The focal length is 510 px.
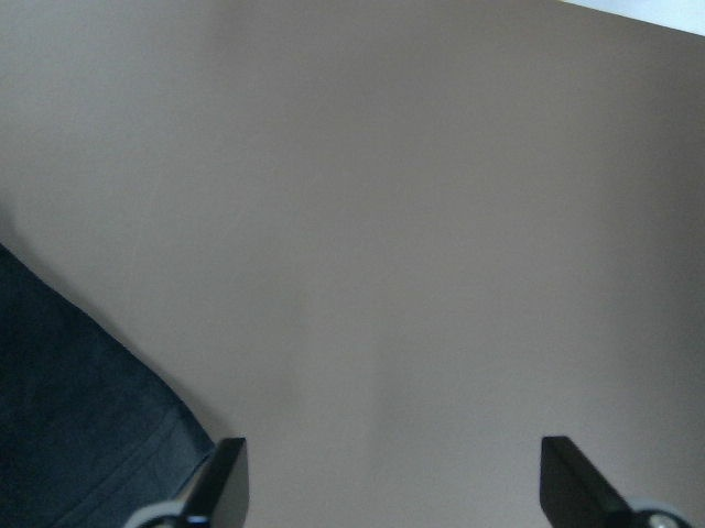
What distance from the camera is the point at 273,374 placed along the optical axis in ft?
0.735

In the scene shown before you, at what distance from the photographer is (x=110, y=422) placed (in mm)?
203

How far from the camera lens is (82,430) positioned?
0.200 meters

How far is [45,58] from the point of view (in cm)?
27.2

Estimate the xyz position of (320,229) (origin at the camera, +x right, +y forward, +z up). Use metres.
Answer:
(-0.017, 0.257, 0.017)

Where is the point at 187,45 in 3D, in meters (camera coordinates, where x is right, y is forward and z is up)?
(-0.094, 0.287, 0.122)

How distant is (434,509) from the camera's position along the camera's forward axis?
0.706 ft

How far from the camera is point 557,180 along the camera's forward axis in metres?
0.293

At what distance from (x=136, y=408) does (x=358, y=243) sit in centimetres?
12.4

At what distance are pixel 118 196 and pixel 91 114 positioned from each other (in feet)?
0.167

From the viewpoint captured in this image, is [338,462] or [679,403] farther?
[679,403]

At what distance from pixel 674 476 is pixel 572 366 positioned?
2.62 inches

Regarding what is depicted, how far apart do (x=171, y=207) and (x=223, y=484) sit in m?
0.166

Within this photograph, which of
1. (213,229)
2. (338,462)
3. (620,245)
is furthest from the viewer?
(620,245)

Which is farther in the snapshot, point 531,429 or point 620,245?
point 620,245

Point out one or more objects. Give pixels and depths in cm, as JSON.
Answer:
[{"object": "sleeve", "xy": [77, 440], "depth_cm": 19.9}]

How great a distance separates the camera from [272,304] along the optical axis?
237mm

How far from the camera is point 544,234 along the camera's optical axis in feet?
0.908
